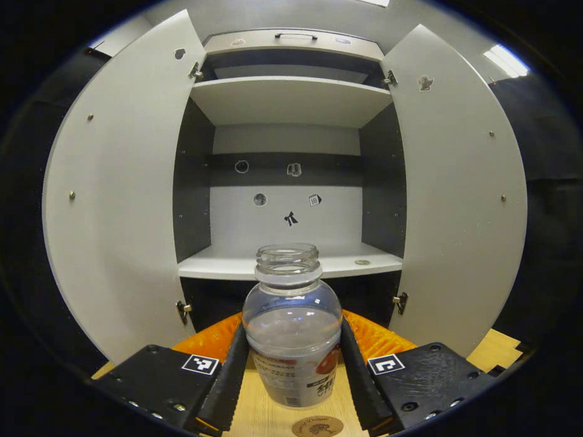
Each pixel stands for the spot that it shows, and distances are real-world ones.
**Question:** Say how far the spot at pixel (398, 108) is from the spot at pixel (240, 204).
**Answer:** Straight-line distance, the spot at pixel (398, 108) to the spot at pixel (240, 204): 50.8 cm.

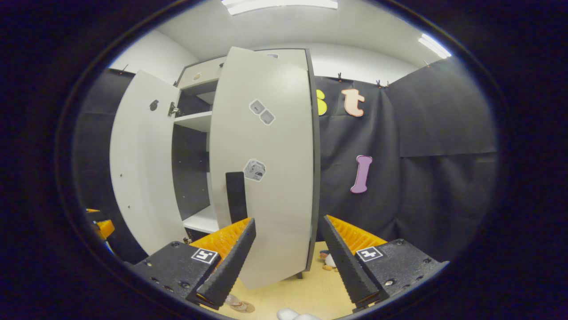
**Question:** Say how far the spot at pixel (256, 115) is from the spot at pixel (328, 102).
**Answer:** Straight-line distance, the spot at pixel (256, 115) to the spot at pixel (328, 102): 83.6 cm.

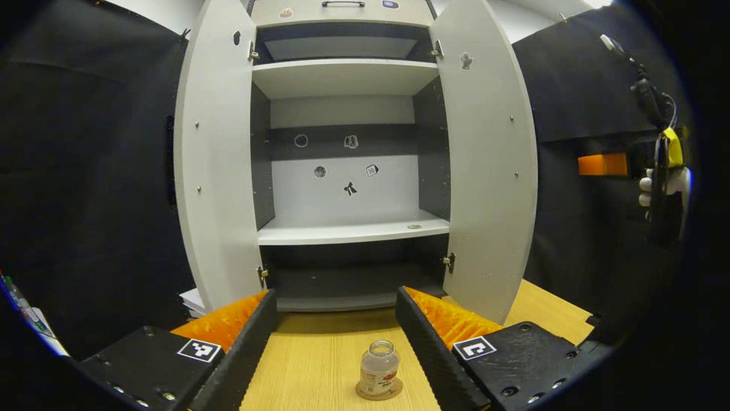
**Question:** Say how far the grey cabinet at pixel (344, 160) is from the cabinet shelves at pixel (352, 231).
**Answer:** Straight-line distance, the grey cabinet at pixel (344, 160) to the cabinet shelves at pixel (352, 231): 29.6 cm.

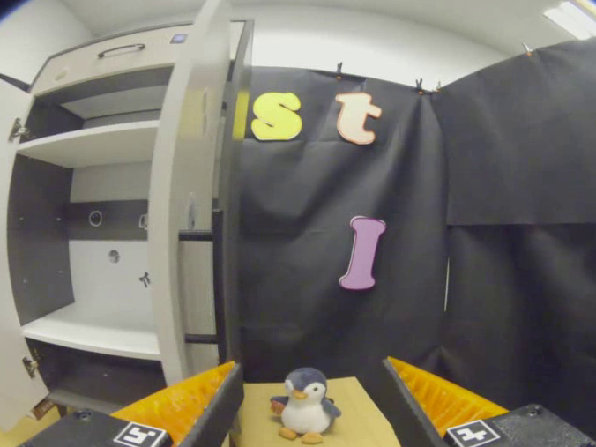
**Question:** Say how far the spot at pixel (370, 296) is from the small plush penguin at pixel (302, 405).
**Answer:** Straight-line distance, the spot at pixel (370, 296) to the small plush penguin at pixel (302, 405): 56.4 cm.

